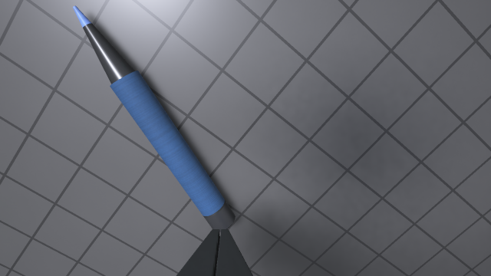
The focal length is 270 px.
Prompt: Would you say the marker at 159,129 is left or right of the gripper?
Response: Left.

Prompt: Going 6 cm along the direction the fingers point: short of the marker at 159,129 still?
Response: No.

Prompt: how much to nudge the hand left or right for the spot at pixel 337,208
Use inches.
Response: Right: 2.7 in.

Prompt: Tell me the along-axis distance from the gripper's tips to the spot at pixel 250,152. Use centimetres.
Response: About 4.8 cm.

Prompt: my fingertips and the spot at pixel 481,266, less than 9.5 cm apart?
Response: No.

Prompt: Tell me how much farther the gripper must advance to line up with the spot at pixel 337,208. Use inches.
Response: About 1.9 in.

